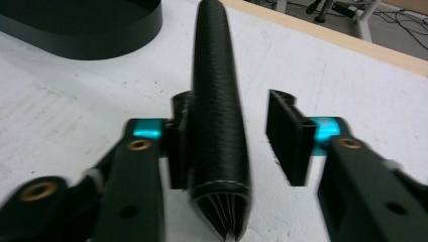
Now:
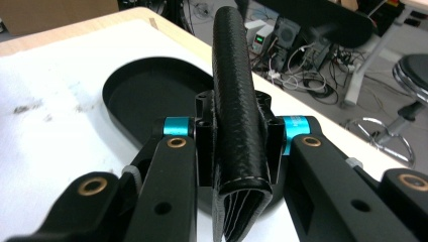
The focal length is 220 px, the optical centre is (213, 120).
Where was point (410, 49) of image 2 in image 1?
out of view
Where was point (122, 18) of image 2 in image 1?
out of view
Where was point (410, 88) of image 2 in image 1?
out of view
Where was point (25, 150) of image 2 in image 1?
out of view
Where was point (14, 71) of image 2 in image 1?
out of view
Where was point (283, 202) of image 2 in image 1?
[154, 39]
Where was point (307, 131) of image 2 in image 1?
on the gripper
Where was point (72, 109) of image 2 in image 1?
out of view
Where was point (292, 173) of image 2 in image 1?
on the gripper
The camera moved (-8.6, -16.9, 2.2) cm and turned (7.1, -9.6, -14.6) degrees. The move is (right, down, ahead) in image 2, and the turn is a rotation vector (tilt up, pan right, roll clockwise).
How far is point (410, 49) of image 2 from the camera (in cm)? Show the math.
Match in image 1: out of view, so can't triangulate
Depth by eye: about 135.4 cm
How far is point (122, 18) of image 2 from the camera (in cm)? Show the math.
Match in image 1: out of view, so can't triangulate
Depth by eye: about 52.5 cm
